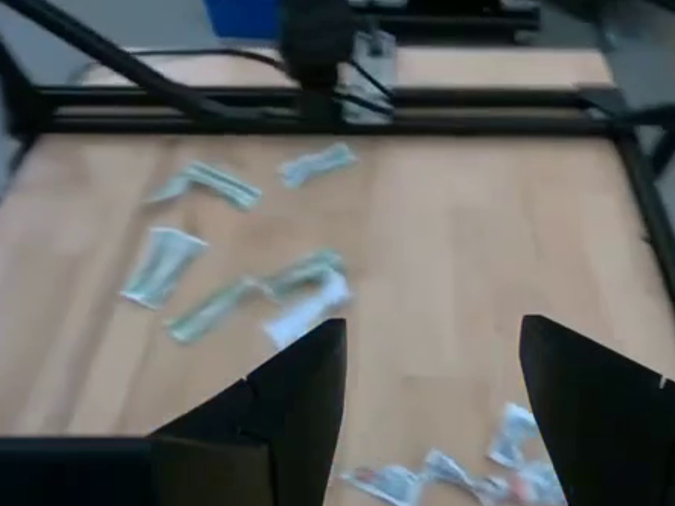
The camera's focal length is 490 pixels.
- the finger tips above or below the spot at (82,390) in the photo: above
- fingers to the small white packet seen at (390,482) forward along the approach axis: 8 in
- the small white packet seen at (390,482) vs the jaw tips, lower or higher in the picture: lower
